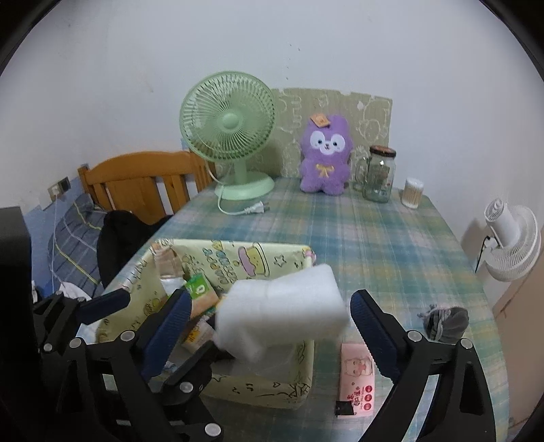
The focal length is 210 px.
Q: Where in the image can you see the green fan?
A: 228,122
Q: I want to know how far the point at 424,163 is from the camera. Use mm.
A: About 496 mm.
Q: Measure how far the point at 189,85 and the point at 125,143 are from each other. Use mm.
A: About 416 mm.
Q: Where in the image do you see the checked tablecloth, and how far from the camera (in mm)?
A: 391,238, 377 mm
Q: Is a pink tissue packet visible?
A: Yes.
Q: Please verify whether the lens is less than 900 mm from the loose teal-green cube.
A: No loose teal-green cube in this image.
